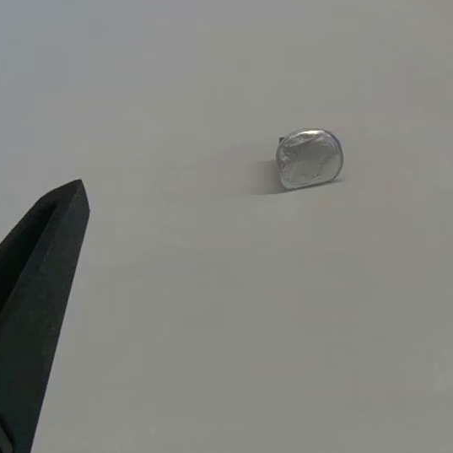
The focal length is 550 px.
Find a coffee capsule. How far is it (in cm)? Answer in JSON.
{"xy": [309, 159], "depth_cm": 28.2}
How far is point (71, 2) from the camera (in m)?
0.517
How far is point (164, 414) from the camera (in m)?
0.195
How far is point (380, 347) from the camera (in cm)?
21.1
